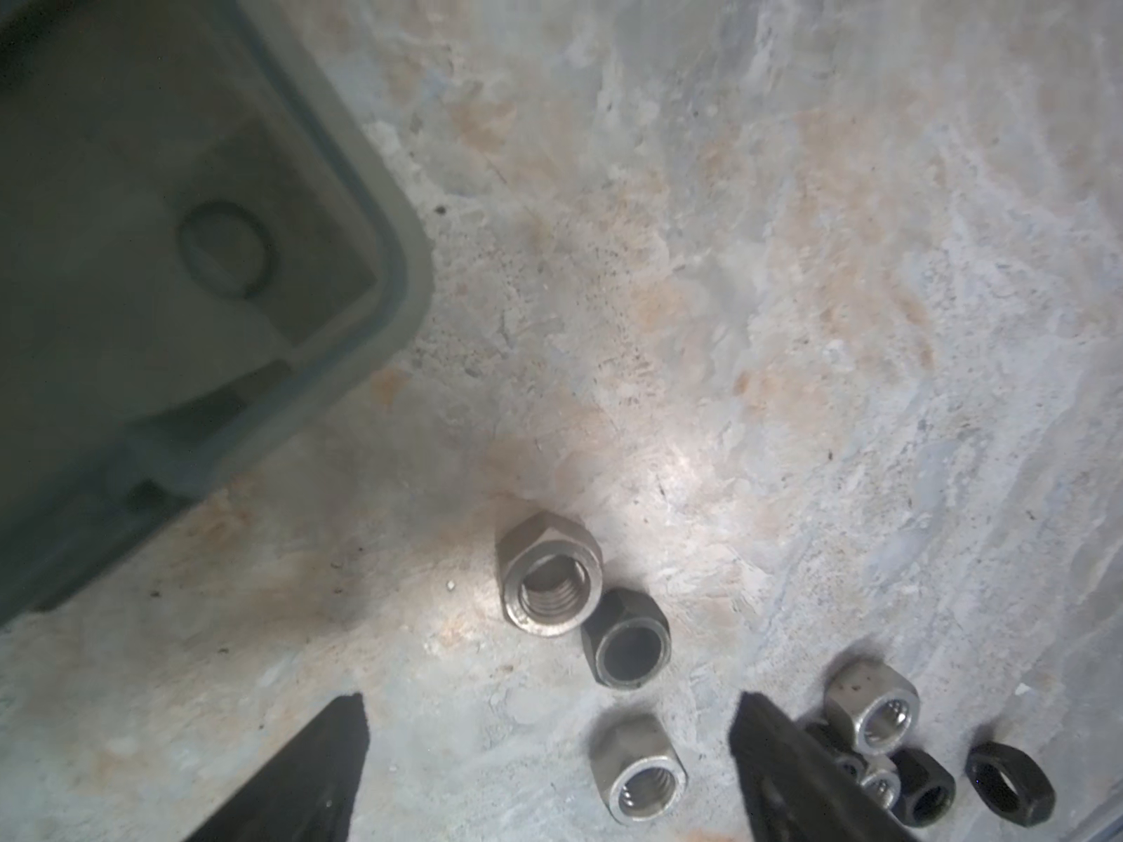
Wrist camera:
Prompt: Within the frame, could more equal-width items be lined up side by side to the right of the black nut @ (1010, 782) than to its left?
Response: no

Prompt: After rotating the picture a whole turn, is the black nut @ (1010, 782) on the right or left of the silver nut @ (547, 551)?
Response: right

